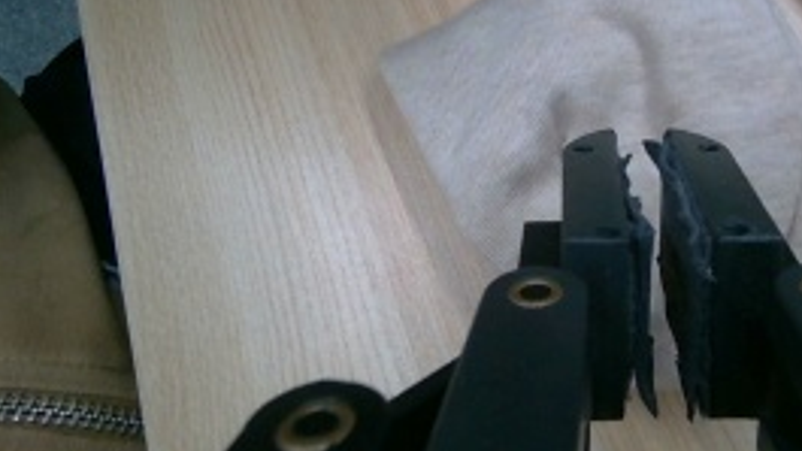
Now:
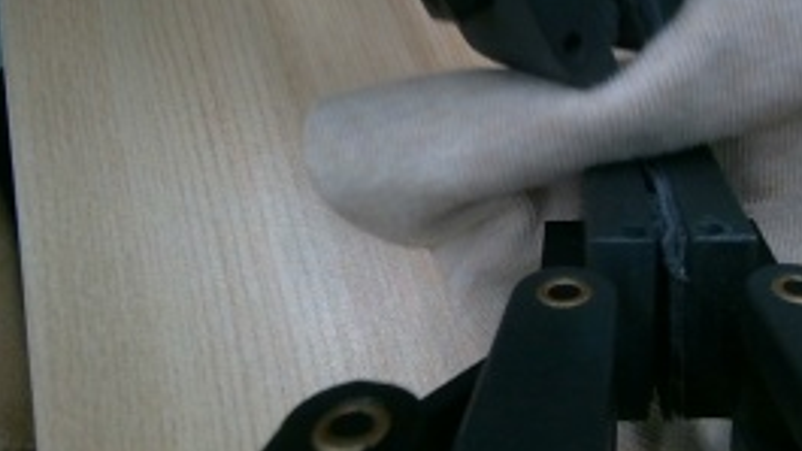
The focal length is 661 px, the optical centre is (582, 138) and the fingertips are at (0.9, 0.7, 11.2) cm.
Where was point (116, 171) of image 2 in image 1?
[182, 136]
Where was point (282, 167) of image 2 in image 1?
[317, 135]
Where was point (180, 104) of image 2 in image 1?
[232, 84]
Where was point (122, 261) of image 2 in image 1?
[191, 210]
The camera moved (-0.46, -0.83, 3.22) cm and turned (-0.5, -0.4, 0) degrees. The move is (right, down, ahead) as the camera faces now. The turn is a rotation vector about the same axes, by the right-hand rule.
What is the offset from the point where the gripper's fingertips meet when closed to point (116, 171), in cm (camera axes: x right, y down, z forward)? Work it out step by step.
Match in image 1: (182, 136)
Lens distortion: small
Without the rotation = (182, 136) rotated by (0.5, 0.4, 0) degrees = (188, 130)
Shift in x = 188 − 116 = 72 px
Pixels from centre = 188 − 582 = -394 px
Depth = (focal length × move right − pixels from centre × move ahead) ÷ shift = (661 × (-0.46) − (-394) × 3.22) ÷ 72 = (-304.06 − (-1268.68)) ÷ 72 = 964.62 ÷ 72 = 13.4 cm
Right of the camera ≈ -9.6 cm
Down from the camera ≈ 0.7 cm
From the fingertips = (right, down, depth) − fingertips = (-9.6, 0.7, 13.4) − (0.9, 0.7, 11.2) = (-10.5, 0.0, 2.2) cm
Between the fingers? no
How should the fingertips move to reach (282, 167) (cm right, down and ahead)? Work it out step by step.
Match in image 1: (317, 135)
Lens distortion: small
Without the rotation = (317, 135) rotated by (0.5, 0.4, 0) degrees = (322, 129)
Shift in x = 322 − 282 = 40 px
Pixels from centre = 322 − 582 = -260 px
Depth = (focal length × move right − pixels from centre × move ahead) ÷ shift = (661 × (-0.46) − (-260) × 3.22) ÷ 40 = (-304.06 − (-837.2)) ÷ 40 = 533.14 ÷ 40 = 13.3 cm
Right of the camera = (x − centre x) × depth ÷ focal length = (282 − 582) × 13.3 ÷ 661 = -6.0 cm
Down from the camera = (y − centre y) × depth ÷ focal length = (167 − 138) × 13.3 ÷ 661 = 0.6 cm
From the fingertips = (right, down, depth) − fingertips = (-6.0, 0.6, 13.3) − (0.9, 0.7, 11.2) = (-6.9, -0.1, 2.1) cm
Between the fingers? no
